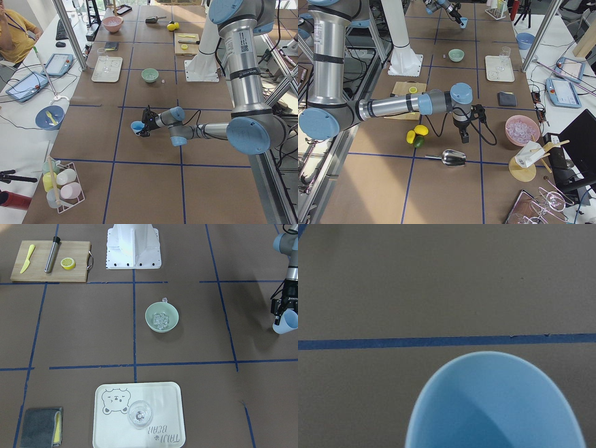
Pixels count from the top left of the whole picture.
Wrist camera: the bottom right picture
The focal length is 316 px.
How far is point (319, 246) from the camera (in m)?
0.365
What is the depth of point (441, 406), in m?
0.152
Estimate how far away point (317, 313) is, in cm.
29.1
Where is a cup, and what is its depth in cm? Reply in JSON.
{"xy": [495, 407], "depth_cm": 16.6}
